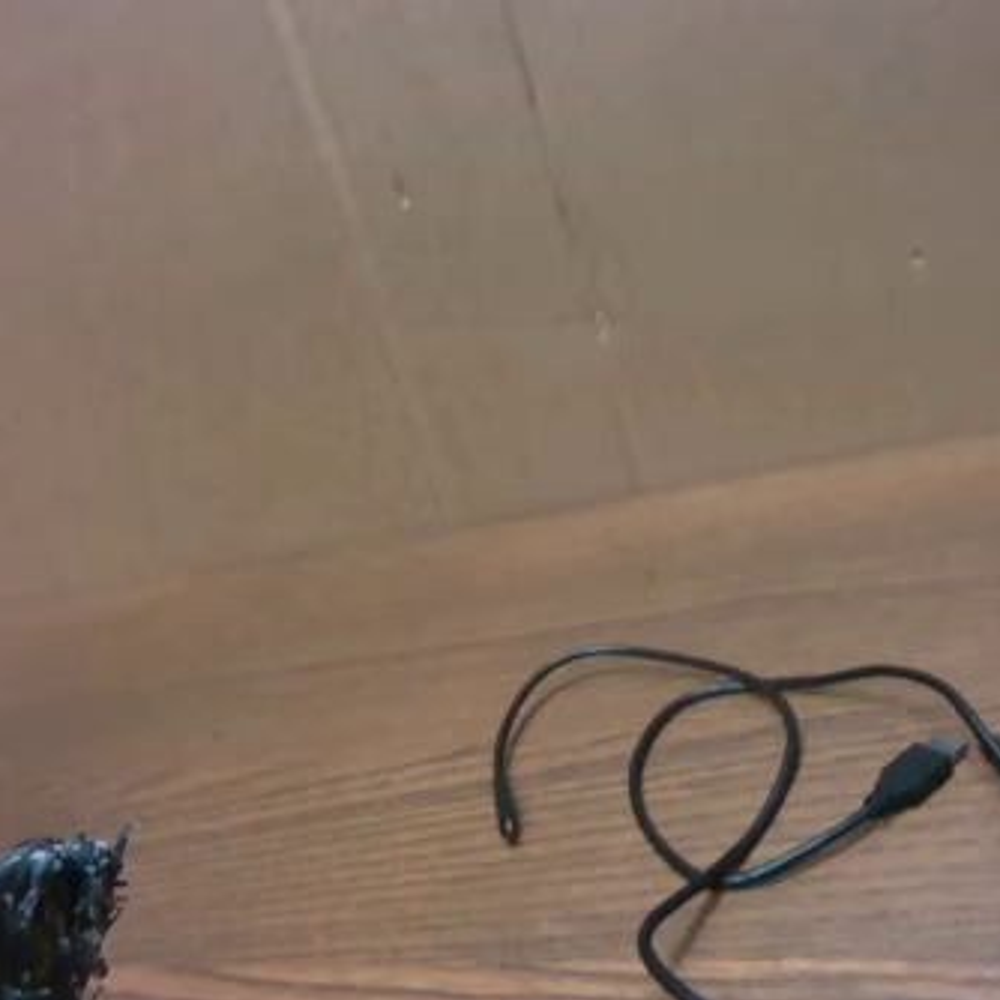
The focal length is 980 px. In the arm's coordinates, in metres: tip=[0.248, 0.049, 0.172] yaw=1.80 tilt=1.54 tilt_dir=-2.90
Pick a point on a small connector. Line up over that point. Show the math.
Small connector: at (917, 767)
Spot straight below the gripper: below the picture
Offset right in the picture ≈ 0.069 m
Offset up in the picture ≈ 0.207 m
Picture right, in the arm's axes = (cos(yaw), sin(yaw)) = (cos(1.80), sin(1.80)) = (-0.227, 0.974)
Picture up, in the arm's axes = (-sin(yaw), cos(yaw)) = (-0.974, -0.227)
Move = offset right × picture right + offset up × picture up = 0.069 × (-0.227, 0.974) + 0.207 × (-0.974, -0.227) = (-0.217, 0.020) m
New position = tip + move = (0.248, 0.049) + (-0.217, 0.020) = (0.031, 0.069) m
Distance to move = √((-0.217)² + 0.020²) = 0.218 m
Lined up before moving (within 0.02 m)? 0.218 ≥ 0.02, so no
